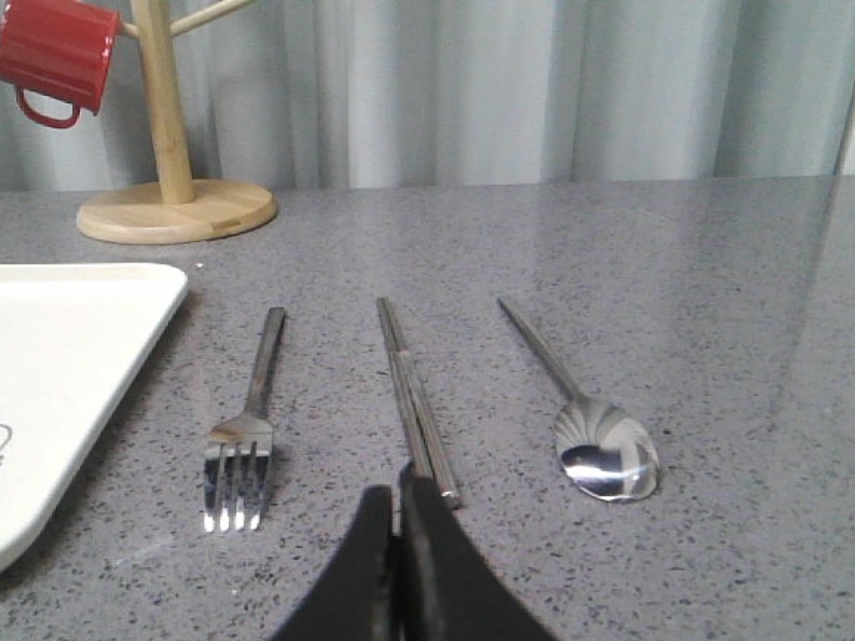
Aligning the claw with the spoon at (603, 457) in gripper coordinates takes 7.4 centimetres to the right and 6.3 centimetres down.
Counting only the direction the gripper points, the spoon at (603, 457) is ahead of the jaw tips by 13.5 centimetres.
